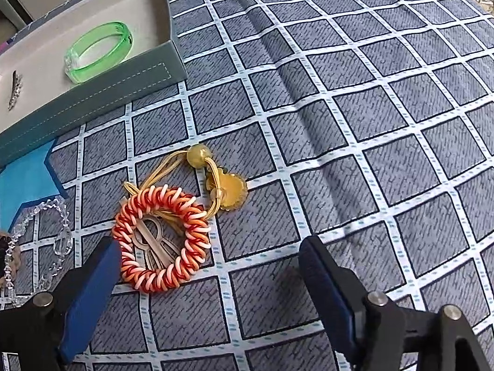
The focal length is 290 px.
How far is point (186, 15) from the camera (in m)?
0.251
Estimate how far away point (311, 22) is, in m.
0.197
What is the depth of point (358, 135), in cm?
14.4
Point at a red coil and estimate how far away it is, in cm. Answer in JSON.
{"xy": [155, 198], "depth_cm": 13.8}
